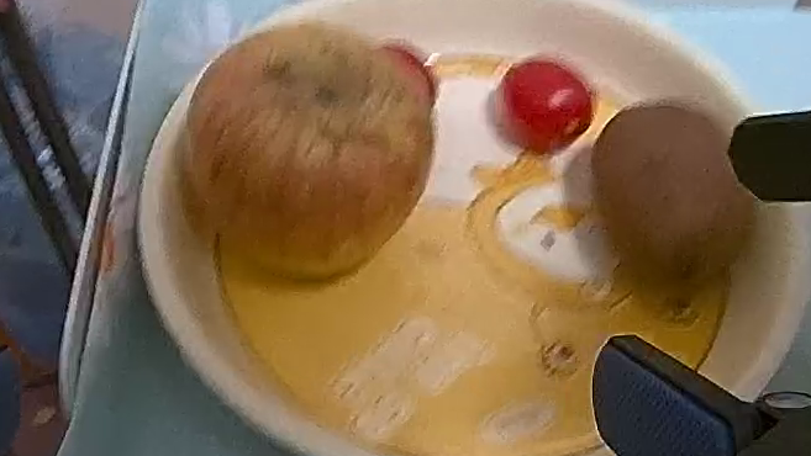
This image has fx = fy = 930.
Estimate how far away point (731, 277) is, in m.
0.263
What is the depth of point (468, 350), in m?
0.261
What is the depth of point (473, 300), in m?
0.273
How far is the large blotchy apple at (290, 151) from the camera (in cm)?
25.7
